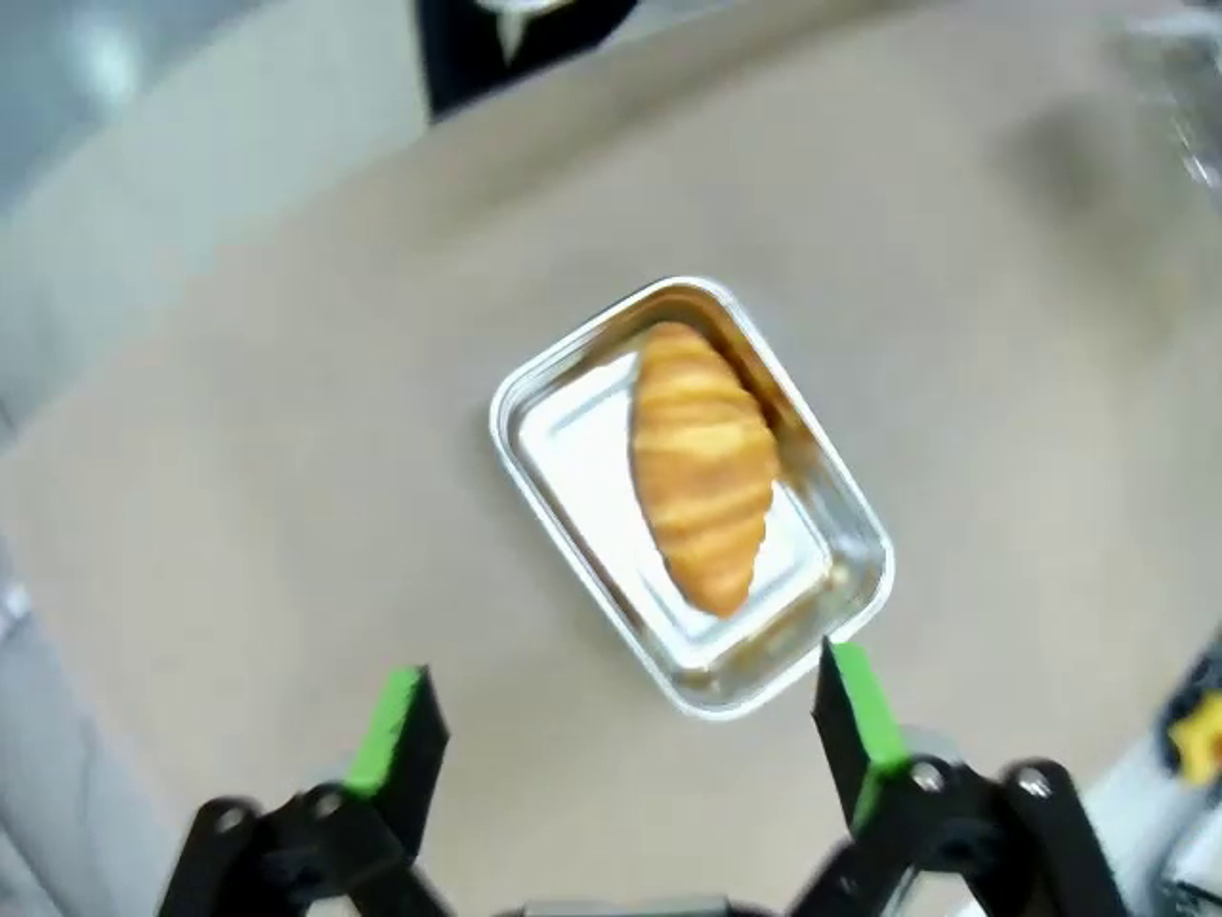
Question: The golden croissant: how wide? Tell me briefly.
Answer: Something like 6.9 cm.

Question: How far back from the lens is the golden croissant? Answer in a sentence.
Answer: The golden croissant sits about 31.0 cm away.

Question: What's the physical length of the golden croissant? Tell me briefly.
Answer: Roughly 13.1 cm.

